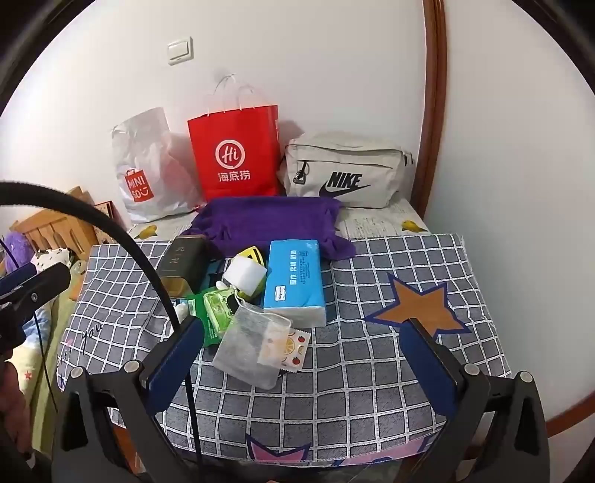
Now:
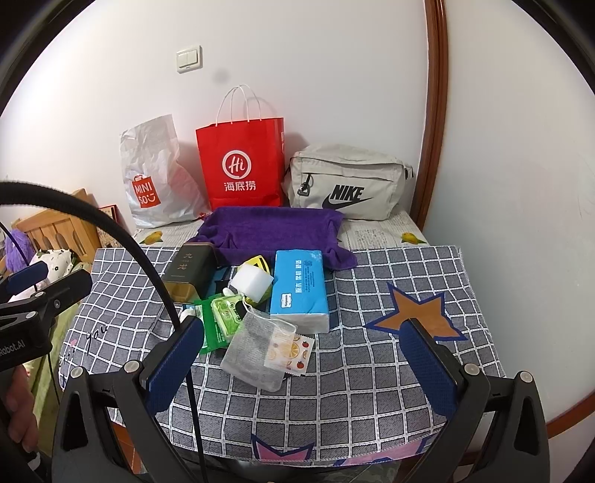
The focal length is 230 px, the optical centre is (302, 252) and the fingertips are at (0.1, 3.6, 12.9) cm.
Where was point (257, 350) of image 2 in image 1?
[251, 347]
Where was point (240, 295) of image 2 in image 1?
[232, 288]
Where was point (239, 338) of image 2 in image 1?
[232, 334]
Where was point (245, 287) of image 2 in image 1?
[237, 279]
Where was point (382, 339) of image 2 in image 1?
[381, 333]
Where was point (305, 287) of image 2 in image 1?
[300, 279]
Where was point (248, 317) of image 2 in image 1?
[241, 311]
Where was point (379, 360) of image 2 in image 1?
[378, 355]
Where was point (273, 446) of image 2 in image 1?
[269, 447]
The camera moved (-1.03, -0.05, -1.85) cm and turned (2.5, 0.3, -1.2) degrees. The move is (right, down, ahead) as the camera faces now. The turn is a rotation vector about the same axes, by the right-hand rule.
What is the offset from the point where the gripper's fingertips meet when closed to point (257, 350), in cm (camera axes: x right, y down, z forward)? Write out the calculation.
Same point in image 1: (251, 347)
Lens distortion: too large to triangulate
Estimated depth ≈ 30.0 cm
Right of the camera ≈ -6.3 cm
Down from the camera ≈ 13.9 cm
Offset = (right, down, depth) - fingertips = (-6.3, 13.9, 30.0) - (0.1, 3.6, 12.9) = (-6.4, 10.3, 17.1) cm
Between the fingers? no
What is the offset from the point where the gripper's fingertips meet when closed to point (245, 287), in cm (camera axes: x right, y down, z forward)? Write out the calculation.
Same point in image 1: (237, 279)
Lens distortion: small
Without the rotation = (237, 279) rotated by (-2.5, -0.3, 1.2) degrees = (235, 288)
Shift in x = 235 - 245 = -10 px
Pixels from centre = 235 - 302 = -67 px
Depth = (focal length × move right - pixels from centre × move ahead) / shift = (230 × (-1.03) - (-67) × (-1.85)) / (-10) = (-236.9 - 123.95) / (-10) = -360.85 / (-10) = 36.1 cm
Right of the camera ≈ -9.2 cm
Down from the camera ≈ 5.5 cm
Offset = (right, down, depth) - fingertips = (-9.2, 5.5, 36.1) - (0.1, 3.6, 12.9) = (-9.3, 1.9, 23.2) cm
Between the fingers? no
